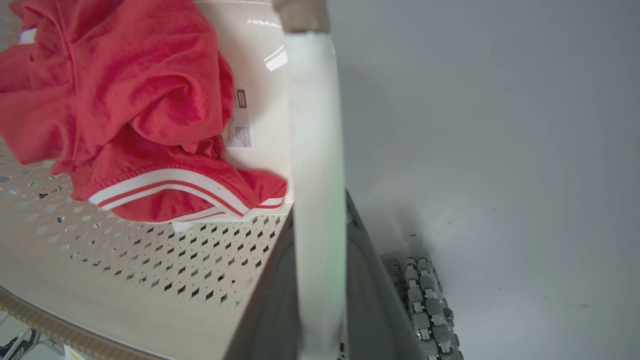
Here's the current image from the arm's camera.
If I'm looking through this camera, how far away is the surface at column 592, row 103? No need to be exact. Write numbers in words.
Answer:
thirty-four centimetres
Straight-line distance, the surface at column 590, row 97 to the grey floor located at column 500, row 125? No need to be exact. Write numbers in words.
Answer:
thirteen centimetres
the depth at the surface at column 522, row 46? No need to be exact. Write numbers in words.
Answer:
thirty-five centimetres
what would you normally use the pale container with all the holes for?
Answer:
it's normally used for holding or carrying laundry.
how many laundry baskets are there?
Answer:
just one
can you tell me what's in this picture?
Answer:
a red piece of clothing with white stripes sits in a pale laundry basket with holes, next to a plain grey surface, with part of a gripper in front.
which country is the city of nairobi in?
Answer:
kenya
